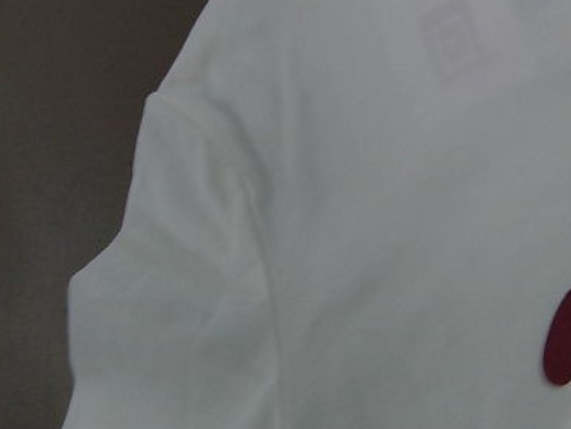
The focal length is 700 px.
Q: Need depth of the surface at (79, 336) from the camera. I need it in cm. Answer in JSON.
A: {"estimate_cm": 33.7}
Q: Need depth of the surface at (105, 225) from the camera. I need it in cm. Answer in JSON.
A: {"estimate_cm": 33.8}
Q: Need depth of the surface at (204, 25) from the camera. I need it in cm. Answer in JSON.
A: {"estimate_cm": 32.3}
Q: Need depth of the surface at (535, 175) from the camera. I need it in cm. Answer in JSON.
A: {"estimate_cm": 23.7}
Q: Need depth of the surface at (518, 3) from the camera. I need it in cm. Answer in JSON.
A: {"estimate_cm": 24.8}
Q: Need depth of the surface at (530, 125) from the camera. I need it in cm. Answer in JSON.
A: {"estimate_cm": 24.0}
